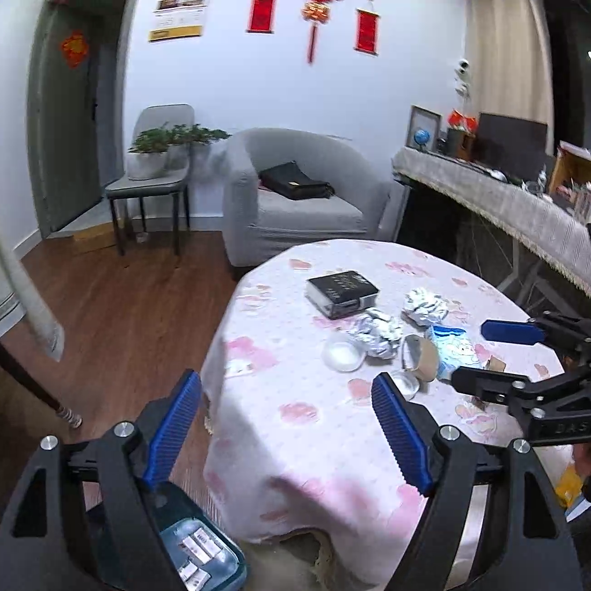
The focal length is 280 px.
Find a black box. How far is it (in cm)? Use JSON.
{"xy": [341, 290], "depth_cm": 30.3}
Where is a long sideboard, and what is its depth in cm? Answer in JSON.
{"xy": [505, 205], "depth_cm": 77.6}
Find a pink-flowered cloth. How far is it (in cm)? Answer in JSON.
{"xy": [309, 437], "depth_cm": 18.7}
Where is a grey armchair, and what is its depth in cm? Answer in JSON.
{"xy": [301, 200], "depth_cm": 119.1}
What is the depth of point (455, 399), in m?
0.219
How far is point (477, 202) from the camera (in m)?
0.935
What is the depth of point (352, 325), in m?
0.297
